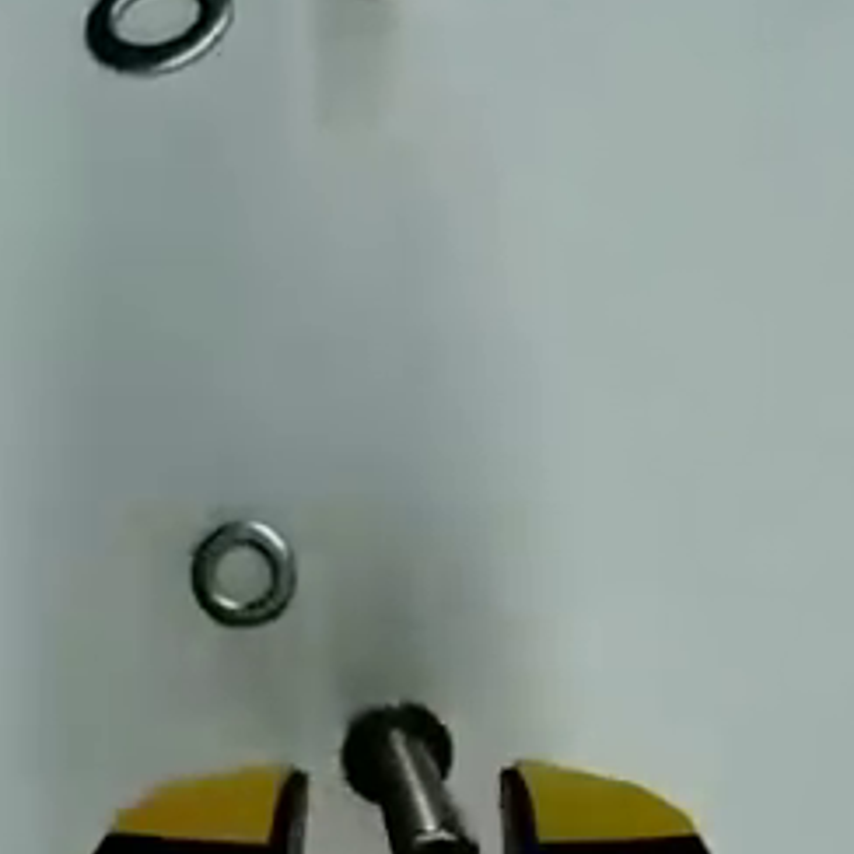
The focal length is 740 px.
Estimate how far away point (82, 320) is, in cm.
14.0
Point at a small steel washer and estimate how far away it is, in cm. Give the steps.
Location: (246, 533)
Edges: (232, 521), (253, 624)
Span in the image = √((253 - 232)² + (624 - 521)²) = 105 px
Physical span ≈ 1.9 cm
Distance = focal length × physical span / span in the image = 740 × 1.9 / 105 = 13.4 cm
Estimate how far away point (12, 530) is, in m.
0.13
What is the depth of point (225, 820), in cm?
8.7
